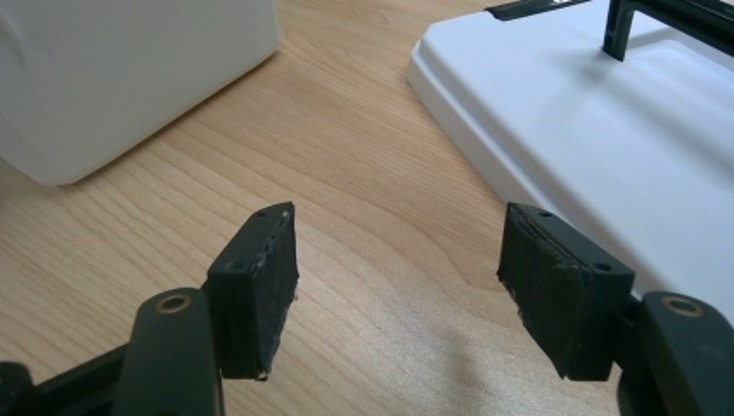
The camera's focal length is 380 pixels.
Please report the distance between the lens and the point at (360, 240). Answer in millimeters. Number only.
158

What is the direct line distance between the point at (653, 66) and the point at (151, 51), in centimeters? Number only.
24.1

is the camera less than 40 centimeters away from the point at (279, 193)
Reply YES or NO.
YES.

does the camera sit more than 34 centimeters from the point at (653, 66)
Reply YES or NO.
NO.

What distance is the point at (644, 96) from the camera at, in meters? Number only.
0.170

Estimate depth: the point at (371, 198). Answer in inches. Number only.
6.7

